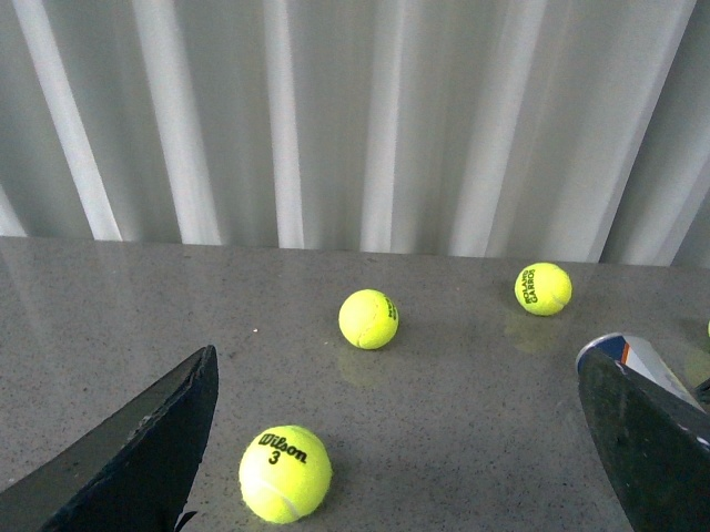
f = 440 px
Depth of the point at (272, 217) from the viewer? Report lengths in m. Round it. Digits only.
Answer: 0.71
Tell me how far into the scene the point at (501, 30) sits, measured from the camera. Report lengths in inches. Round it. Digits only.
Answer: 22
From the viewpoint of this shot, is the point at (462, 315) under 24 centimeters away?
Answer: no
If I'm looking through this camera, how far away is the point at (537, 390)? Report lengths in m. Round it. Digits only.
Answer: 0.47
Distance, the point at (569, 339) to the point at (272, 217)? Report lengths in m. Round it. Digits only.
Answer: 0.47
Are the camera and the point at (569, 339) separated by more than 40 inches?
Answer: no
